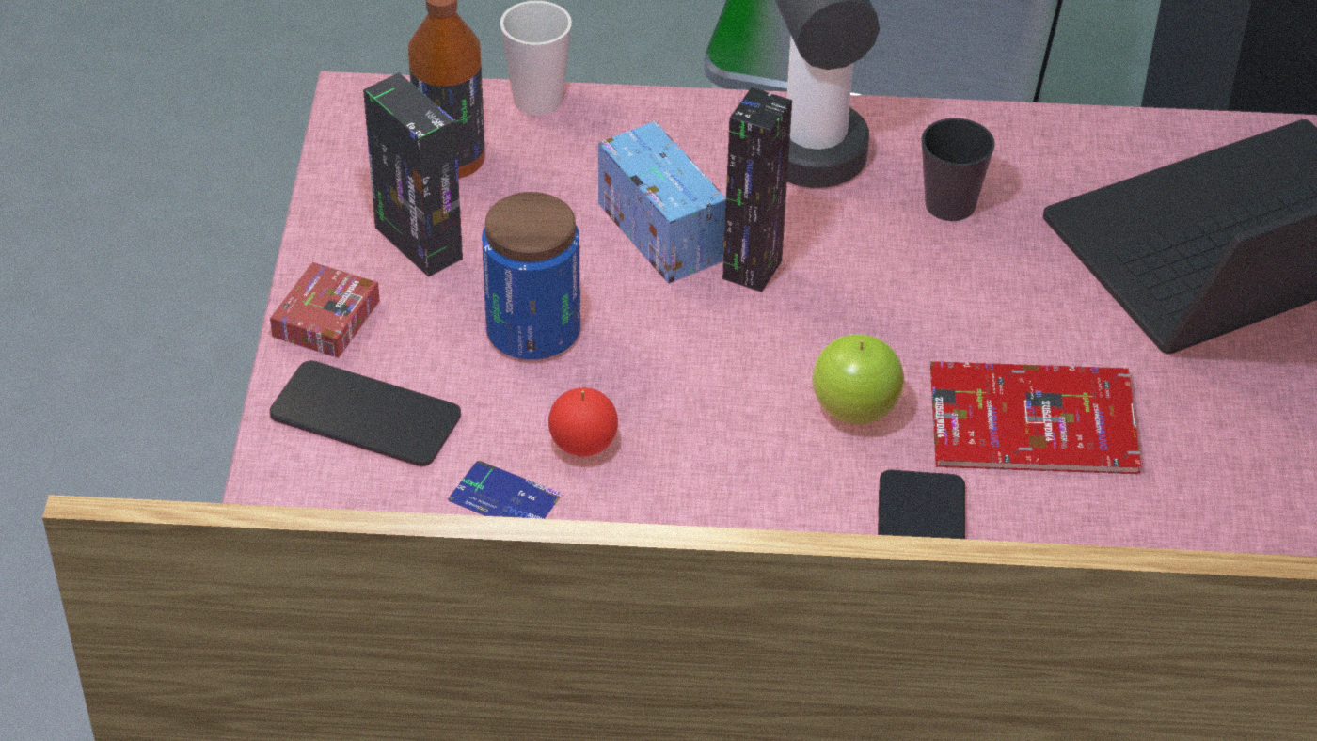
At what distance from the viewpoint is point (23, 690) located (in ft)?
10.656

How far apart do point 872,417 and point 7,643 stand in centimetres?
145.0

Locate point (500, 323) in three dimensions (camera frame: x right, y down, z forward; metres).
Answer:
(-0.143, -0.043, 2.366)

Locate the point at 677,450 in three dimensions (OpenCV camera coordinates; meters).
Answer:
(0.017, 0.072, 2.317)

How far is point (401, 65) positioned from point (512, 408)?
1.870 m

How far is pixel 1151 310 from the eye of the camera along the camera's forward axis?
243.4 cm

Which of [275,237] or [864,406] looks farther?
[275,237]

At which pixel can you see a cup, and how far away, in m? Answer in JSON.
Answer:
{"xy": [536, 55], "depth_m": 2.573}

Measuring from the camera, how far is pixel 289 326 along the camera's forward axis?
2390 mm

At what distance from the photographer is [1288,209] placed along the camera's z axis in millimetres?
2537

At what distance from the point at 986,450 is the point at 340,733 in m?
0.711

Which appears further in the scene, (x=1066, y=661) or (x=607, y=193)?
(x=607, y=193)

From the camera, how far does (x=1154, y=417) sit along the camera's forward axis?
235.4 cm

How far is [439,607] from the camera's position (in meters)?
1.754

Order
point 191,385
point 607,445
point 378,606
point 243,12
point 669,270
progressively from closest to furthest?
point 378,606
point 607,445
point 669,270
point 191,385
point 243,12

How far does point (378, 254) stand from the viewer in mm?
2492

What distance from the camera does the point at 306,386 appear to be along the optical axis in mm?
2355

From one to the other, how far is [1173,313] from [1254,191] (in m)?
0.202
